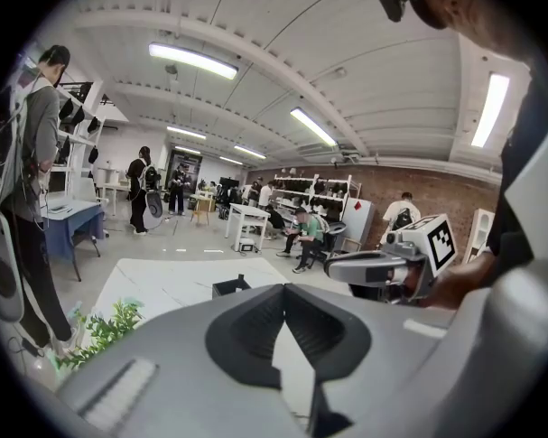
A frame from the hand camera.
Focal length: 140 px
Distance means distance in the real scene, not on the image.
Question: What's the as-the-crow-flies distance from point (x=181, y=129) to point (x=213, y=271)?
Answer: 4.62 m

Question: Would you say point (x=246, y=110) sits under 6 m away from the camera? (yes/no)
Answer: Yes

Question: What's the extra depth of point (x=286, y=256) beyond the holder located at (x=229, y=286)?
Answer: 2.41 m

Question: What's the z-distance of point (x=213, y=271) from the camera?
Answer: 0.54 m

Question: Verify: point (x=192, y=238) has smaller depth from the camera than point (x=181, y=129). (yes/no)
Answer: Yes

Question: Give me the range from the camera to point (x=388, y=182).
Answer: 2.50 m

Question: Point (x=332, y=174) — depth?
Answer: 3.72 m

